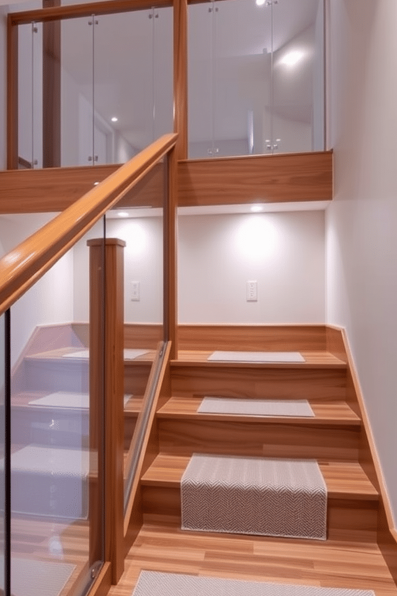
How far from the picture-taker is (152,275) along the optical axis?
2232 millimetres

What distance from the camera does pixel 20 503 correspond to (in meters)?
0.88

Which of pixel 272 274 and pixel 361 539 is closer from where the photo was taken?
pixel 361 539

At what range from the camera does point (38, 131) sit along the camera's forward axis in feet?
11.1

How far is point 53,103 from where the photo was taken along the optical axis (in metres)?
3.44

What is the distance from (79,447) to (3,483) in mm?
392

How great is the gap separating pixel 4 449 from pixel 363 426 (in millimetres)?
1436

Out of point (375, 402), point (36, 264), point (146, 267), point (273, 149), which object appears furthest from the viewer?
point (273, 149)

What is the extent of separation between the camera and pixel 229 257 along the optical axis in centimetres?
352

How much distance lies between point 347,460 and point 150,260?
113cm

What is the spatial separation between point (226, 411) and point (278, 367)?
375 mm

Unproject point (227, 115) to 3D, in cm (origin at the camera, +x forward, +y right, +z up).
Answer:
(316, 18, 113)

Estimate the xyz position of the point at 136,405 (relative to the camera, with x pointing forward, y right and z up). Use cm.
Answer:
(174, -22, -38)

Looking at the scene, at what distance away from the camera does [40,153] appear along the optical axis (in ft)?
11.0

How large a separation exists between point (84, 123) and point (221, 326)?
1634 millimetres

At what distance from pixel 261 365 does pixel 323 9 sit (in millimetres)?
2218

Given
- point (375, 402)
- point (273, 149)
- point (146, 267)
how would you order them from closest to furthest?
point (375, 402) < point (146, 267) < point (273, 149)

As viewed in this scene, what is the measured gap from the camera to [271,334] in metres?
3.30

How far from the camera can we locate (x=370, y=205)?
1.87 m

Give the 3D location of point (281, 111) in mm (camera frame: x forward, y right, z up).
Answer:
(3152, 512, 1148)

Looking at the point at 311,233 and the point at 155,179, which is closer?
the point at 155,179

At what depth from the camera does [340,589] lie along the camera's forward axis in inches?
56.2
